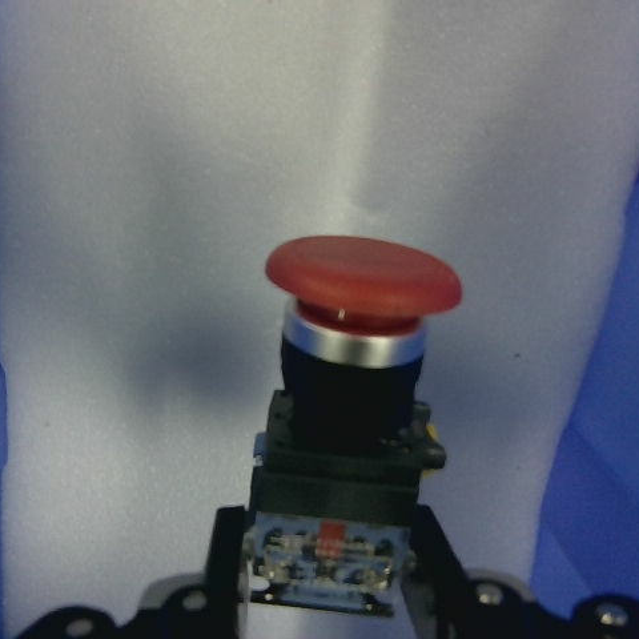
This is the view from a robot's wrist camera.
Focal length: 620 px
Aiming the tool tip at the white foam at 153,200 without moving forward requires 5 centimeters to the left and 9 centimeters up.
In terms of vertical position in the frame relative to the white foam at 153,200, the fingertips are further down.
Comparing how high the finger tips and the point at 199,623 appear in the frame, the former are higher.
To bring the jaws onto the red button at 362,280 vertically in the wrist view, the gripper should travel 7 centimeters up.
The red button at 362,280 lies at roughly 13 centimeters from the camera.
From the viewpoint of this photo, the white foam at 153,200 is 18 centimeters away.
